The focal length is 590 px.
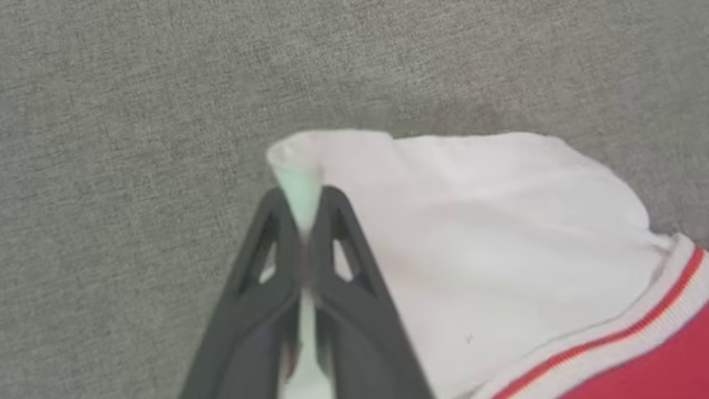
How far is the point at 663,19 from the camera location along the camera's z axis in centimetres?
20.7

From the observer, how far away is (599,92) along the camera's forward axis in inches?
7.95

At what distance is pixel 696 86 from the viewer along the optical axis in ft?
0.676

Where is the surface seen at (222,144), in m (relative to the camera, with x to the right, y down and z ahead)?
(-0.042, -0.018, 0.187)

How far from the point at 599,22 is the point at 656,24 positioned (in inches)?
0.82

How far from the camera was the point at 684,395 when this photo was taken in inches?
7.24

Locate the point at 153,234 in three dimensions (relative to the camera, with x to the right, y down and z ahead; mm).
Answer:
(-61, 11, 183)

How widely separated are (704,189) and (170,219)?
0.173 metres

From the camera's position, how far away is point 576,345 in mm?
180

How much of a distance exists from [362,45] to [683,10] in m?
0.115

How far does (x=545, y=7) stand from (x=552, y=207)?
0.073m

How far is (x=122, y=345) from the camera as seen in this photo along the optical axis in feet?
0.596

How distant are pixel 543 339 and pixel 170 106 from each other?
131mm

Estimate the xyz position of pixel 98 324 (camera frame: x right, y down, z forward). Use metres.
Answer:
(-0.077, 0.037, 0.181)

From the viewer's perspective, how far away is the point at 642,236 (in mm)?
187

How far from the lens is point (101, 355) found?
0.594 ft

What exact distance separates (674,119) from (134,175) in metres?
0.179

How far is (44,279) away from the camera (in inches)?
7.08
